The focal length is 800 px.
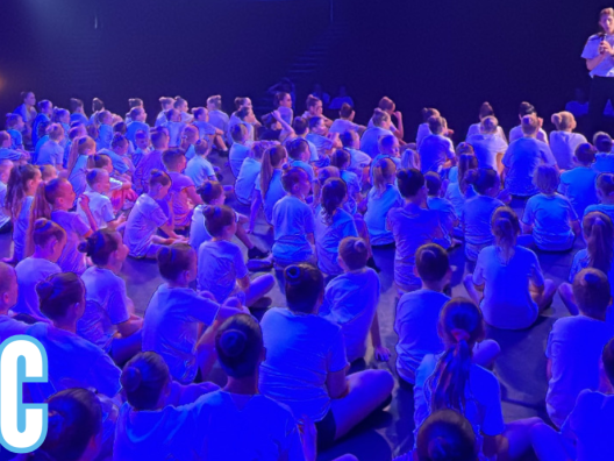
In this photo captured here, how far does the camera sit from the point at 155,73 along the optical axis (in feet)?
57.7

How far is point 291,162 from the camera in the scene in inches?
307

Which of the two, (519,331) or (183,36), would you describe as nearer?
(519,331)

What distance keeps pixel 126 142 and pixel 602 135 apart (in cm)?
539

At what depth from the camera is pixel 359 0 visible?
17.0 m

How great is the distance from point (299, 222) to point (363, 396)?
7.65 feet

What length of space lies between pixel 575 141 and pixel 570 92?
18.6 ft

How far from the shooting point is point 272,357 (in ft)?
12.3

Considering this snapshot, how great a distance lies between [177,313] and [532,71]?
40.4 ft

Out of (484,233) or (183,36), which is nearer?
(484,233)

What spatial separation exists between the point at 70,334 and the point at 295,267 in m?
1.08

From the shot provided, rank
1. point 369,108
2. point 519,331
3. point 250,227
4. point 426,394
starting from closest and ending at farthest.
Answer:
1. point 426,394
2. point 519,331
3. point 250,227
4. point 369,108

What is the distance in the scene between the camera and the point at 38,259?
15.7ft

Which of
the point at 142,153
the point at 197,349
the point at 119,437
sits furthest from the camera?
the point at 142,153

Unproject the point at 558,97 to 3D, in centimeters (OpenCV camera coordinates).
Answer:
(463, -245, 1490)

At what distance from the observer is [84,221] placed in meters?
6.35

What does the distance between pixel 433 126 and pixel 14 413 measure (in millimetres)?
6967

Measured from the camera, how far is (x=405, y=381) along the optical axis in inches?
180

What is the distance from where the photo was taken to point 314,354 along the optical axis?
3.70 m

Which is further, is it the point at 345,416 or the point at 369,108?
the point at 369,108

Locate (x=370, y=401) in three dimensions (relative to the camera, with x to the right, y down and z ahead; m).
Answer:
(0.33, 0.89, 4.17)

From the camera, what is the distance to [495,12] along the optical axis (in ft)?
50.1

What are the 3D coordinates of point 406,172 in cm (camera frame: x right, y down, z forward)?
(74, -43, 600)
